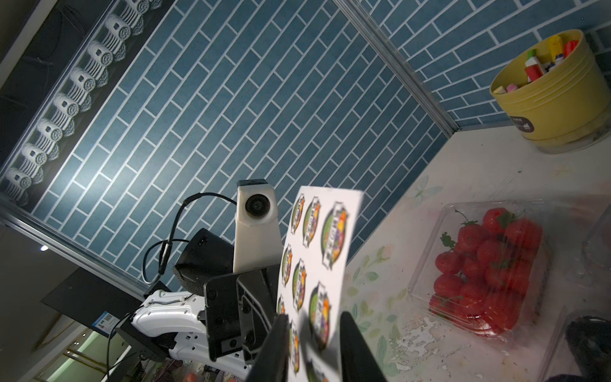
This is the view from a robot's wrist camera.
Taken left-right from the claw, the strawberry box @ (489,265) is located 262 millimeters right.
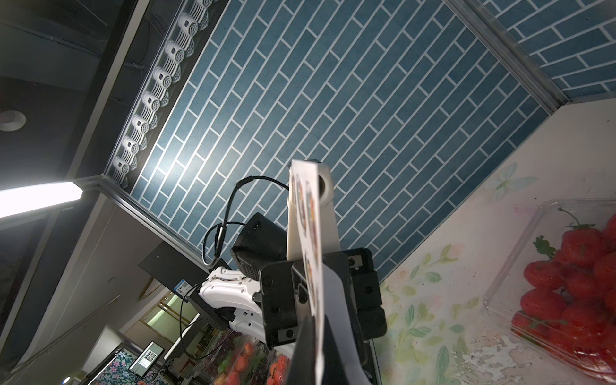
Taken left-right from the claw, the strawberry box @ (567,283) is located 318 millimeters right.
